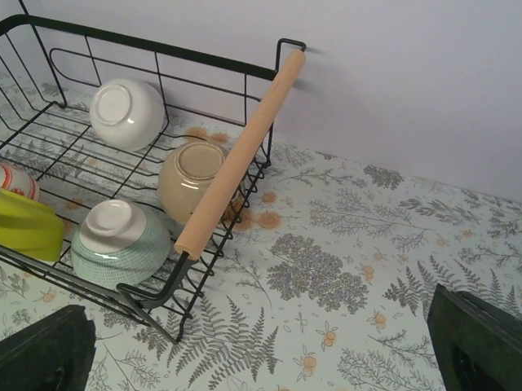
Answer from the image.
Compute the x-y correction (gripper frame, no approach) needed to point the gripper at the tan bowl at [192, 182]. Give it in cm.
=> 8.0 centimetres left, 8.4 centimetres down
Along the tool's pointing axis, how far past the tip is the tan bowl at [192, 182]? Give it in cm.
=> 29.8 centimetres
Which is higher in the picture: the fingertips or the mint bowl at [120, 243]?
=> the mint bowl at [120, 243]
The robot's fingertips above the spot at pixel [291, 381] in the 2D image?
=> yes
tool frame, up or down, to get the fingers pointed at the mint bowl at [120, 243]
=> down
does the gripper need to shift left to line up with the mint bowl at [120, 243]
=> yes
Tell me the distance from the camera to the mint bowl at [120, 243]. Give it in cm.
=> 36.8 centimetres
